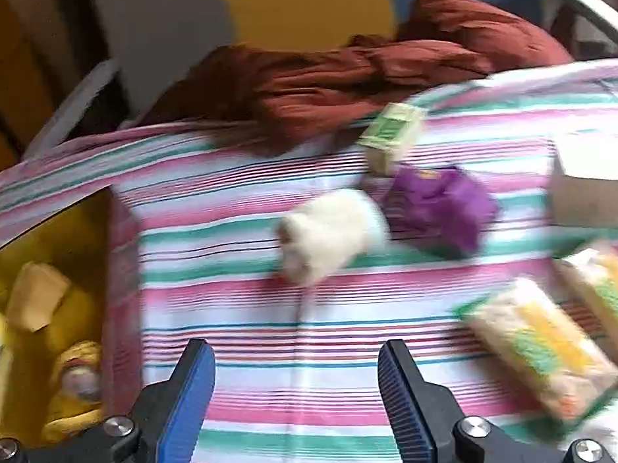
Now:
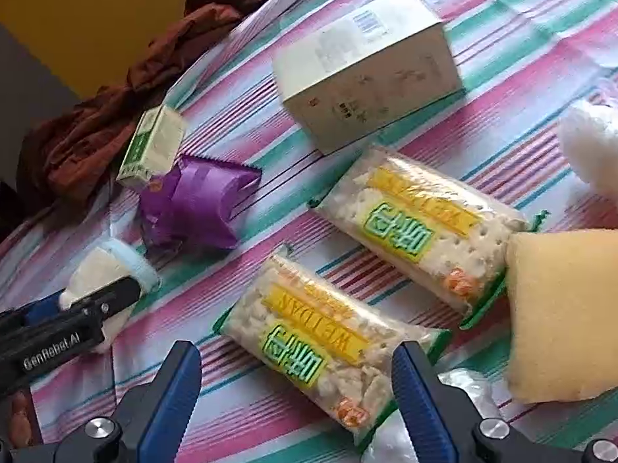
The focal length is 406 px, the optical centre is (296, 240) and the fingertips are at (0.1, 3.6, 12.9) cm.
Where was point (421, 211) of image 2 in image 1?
out of view
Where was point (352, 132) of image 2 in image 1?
[580, 218]
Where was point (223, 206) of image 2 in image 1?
[480, 221]
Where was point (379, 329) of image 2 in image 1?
[594, 357]
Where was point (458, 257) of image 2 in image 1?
out of view
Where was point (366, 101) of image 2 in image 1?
[605, 206]
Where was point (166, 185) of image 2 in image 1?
[439, 179]
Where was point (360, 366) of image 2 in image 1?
[582, 376]
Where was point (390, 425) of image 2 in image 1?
[589, 422]
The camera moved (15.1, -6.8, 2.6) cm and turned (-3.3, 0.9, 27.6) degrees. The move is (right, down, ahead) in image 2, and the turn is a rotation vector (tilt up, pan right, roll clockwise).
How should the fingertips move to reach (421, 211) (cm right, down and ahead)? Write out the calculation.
In image 1: out of view, so can't triangulate
Estimated depth ~ 17.7 cm
Right of the camera ~ 5.7 cm
Down from the camera ~ -1.3 cm
From the fingertips = (right, down, depth) - fingertips = (5.7, -1.3, 17.7) - (0.1, 3.6, 12.9) = (5.6, -4.9, 4.8) cm
If I closed now, would that point be between the fingertips? no
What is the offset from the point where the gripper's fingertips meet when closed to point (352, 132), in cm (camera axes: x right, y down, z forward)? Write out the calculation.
In image 1: (580, 218)
Lens distortion: too large to triangulate
Estimated depth ~ 23.0 cm
Right of the camera ~ 3.3 cm
Down from the camera ~ -6.3 cm
From the fingertips = (right, down, depth) - fingertips = (3.3, -6.3, 23.0) - (0.1, 3.6, 12.9) = (3.2, -9.9, 10.1) cm
If I closed now, would that point be between the fingertips? no
